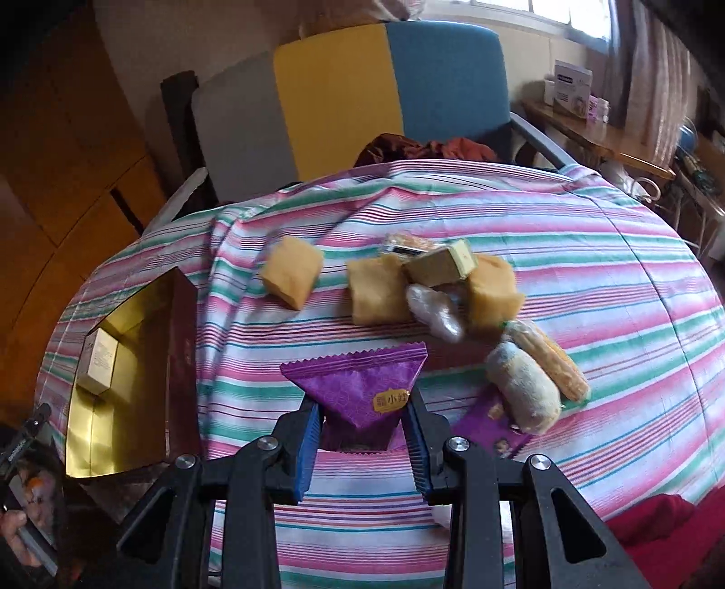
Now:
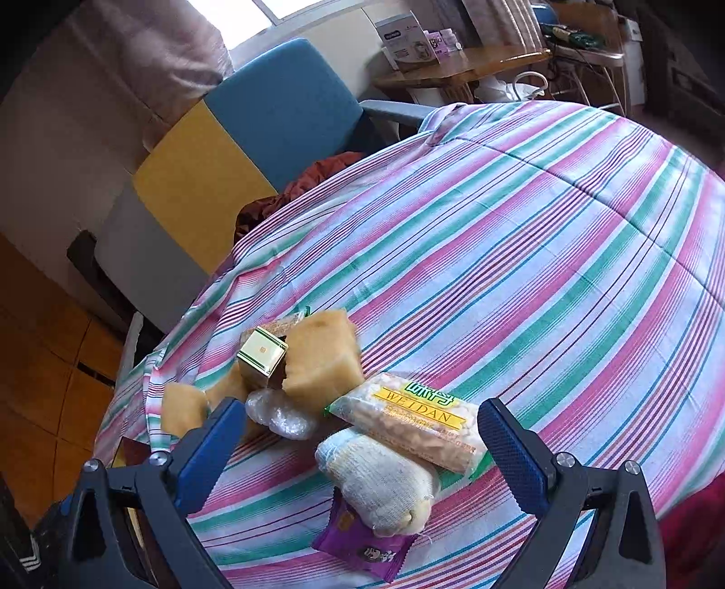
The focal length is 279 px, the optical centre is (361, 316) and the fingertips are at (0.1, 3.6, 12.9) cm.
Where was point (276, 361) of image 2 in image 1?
[470, 271]
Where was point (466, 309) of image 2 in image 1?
[576, 313]
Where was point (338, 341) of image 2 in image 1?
[510, 283]
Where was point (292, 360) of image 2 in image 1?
[476, 276]
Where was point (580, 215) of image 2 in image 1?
[649, 303]
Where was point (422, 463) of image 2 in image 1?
[556, 385]
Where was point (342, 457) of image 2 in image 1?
[517, 359]
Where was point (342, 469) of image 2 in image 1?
[516, 368]
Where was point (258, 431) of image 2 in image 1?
[394, 319]
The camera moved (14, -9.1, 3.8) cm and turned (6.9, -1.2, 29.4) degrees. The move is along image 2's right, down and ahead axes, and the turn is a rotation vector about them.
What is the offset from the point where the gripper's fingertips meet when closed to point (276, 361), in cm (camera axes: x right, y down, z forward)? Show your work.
Same point in image 1: (470, 271)
Lens distortion: small
Without the rotation = (470, 271) rotated by (-6.9, 1.2, -29.4) degrees = (447, 255)
Shift in x = 447 − 276 = 171 px
Pixels from centre = 447 − 361 = 86 px
Depth = (focal length × move right − pixels from centre × move ahead) / shift = (279 × 14 − 86 × 3.8) / 171 = (3906 − 326.8) / 171 = 3579.2 / 171 = 20.9 cm
Right of the camera ≈ -6.6 cm
Down from the camera ≈ 3.5 cm
Offset = (right, down, depth) − fingertips = (-6.6, 3.5, 20.9) − (0.1, 3.6, 12.9) = (-6.7, -0.1, 8.0) cm
Between the fingers? no
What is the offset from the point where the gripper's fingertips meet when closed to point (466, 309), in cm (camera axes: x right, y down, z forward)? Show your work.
Same point in image 1: (576, 313)
Lens distortion: too large to triangulate
Depth ≈ 20.9 cm
Right of the camera ≈ 8.3 cm
Down from the camera ≈ -0.6 cm
Offset = (right, down, depth) − fingertips = (8.3, -0.6, 20.9) − (0.1, 3.6, 12.9) = (8.2, -4.2, 8.0) cm
Between the fingers? no
